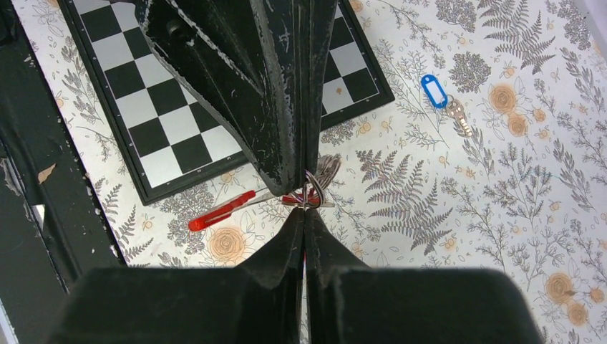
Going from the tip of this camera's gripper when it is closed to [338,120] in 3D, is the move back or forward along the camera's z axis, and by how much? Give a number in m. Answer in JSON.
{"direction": "forward", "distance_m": 0.220}

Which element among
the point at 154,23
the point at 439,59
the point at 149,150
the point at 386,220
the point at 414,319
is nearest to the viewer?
the point at 414,319

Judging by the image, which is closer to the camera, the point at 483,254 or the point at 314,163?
the point at 314,163

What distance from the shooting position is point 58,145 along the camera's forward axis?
347 millimetres

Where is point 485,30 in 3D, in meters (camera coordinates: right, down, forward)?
(0.252, -0.204, 0.430)

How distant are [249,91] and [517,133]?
440mm

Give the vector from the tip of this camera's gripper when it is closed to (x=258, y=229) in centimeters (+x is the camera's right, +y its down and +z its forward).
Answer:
(-5.5, 4.5, 21.6)

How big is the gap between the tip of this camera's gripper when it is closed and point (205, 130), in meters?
0.24

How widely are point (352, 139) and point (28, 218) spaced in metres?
0.38

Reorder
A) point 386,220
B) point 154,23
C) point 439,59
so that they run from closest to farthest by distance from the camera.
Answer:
point 154,23 < point 386,220 < point 439,59

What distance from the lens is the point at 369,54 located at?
382 mm

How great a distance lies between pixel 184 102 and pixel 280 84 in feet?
0.95

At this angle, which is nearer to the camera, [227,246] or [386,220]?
[227,246]

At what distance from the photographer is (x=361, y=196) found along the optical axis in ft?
1.26

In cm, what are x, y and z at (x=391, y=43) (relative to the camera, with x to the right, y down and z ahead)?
(11.4, -17.6, 41.0)

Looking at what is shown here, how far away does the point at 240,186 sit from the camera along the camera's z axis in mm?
368

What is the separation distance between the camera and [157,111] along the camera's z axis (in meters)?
0.34

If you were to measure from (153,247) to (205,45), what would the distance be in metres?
0.30

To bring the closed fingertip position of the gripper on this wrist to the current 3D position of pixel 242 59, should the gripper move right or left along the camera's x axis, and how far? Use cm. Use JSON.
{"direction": "left", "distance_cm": 2.1}

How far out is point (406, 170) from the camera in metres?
0.40

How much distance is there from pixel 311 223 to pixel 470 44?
43.1cm

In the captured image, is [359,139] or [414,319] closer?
[414,319]

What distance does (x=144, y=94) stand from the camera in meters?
0.34

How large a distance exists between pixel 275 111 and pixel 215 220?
0.28 meters

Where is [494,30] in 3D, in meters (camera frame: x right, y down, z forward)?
(0.266, -0.204, 0.432)

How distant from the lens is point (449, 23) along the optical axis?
42.4 cm

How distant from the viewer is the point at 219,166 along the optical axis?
0.35 metres
